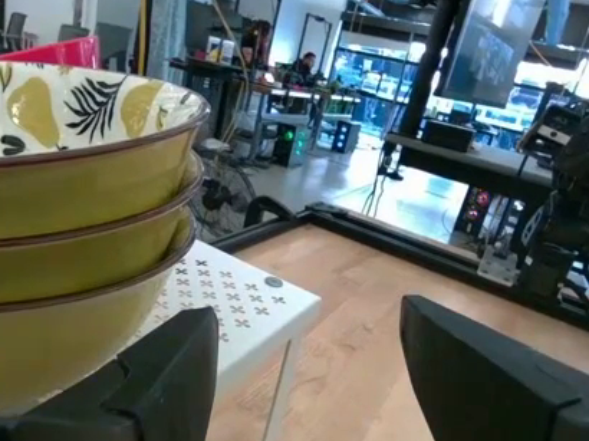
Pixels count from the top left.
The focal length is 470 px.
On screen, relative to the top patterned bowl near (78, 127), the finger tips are lower.
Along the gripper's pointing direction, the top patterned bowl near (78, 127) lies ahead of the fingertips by 7.3 centimetres.
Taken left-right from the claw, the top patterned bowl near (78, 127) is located 7.7 centimetres to the left.
